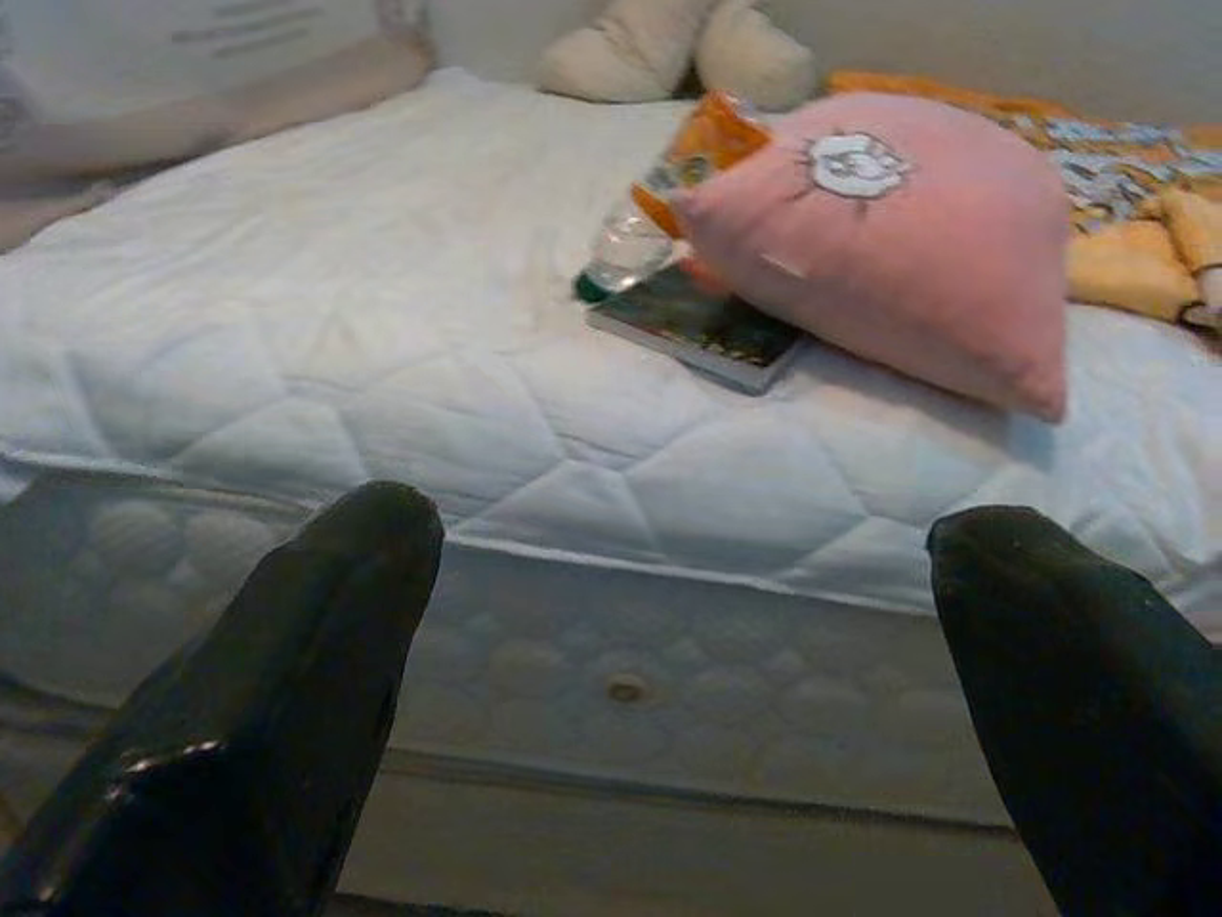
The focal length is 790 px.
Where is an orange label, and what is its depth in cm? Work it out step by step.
Position in the image: (718, 134)
Edge pixels: (647, 215), (741, 112)
Size in the image = √((741 - 647)² + (215 - 112)²) = 139 px
Real size ≈ 9.0 cm
Distance = focal length × real size / size in the image = 790 × 9.0 / 139 = 51.2 cm
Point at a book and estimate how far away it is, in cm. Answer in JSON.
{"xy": [715, 333], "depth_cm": 53.8}
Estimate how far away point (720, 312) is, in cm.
56.6
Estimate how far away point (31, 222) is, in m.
0.67
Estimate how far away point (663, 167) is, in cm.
54.3
